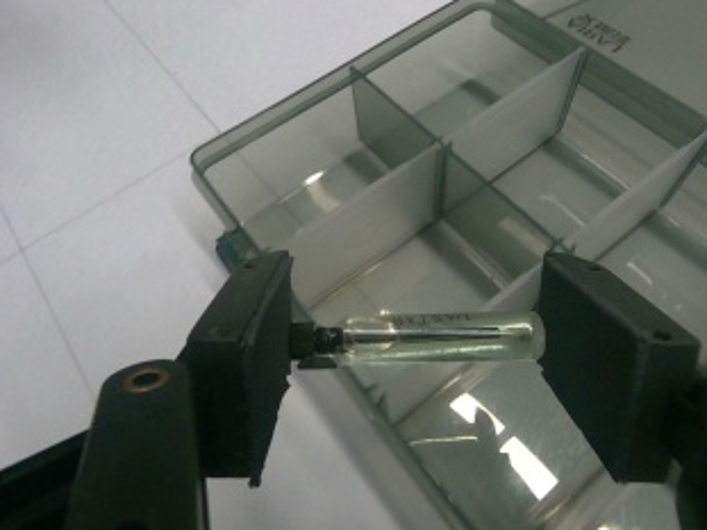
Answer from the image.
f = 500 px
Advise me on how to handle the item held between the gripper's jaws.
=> Grip it gently, since it could crack or leak if squeezed too hard.
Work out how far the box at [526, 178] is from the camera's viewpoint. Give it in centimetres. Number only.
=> 19
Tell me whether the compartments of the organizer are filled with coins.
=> No, they aren't.
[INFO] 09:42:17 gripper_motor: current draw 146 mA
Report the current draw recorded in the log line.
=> 146 mA
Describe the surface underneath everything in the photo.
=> A white surface with thin lines
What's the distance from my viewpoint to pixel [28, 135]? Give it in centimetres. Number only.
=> 23
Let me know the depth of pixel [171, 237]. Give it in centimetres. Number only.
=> 19
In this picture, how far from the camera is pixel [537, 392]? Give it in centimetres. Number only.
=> 15
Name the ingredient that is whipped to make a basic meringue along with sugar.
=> Egg whites
